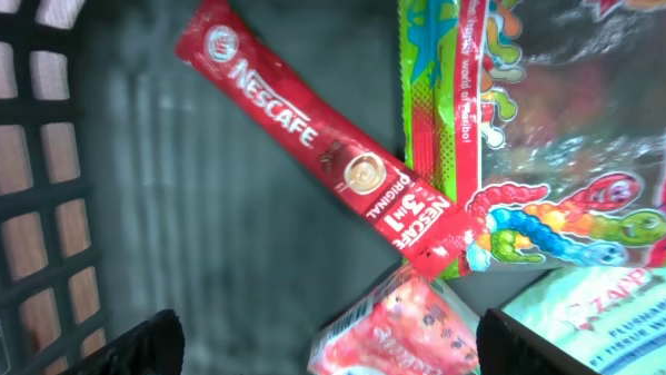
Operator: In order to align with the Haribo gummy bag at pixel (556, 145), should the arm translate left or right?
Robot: right
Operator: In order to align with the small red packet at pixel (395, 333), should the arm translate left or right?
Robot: right
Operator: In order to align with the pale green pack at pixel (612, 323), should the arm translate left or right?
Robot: right
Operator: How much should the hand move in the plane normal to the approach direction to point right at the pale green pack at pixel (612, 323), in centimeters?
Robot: right: 12.7cm and down: 5.0cm
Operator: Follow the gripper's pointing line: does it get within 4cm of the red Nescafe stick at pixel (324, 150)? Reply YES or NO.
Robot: YES
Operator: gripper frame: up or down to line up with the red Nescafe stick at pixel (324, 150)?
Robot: up
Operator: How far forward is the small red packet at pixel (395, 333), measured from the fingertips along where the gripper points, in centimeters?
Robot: about 4.7cm
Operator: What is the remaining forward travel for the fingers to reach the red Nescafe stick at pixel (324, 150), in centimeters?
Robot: about 7.7cm
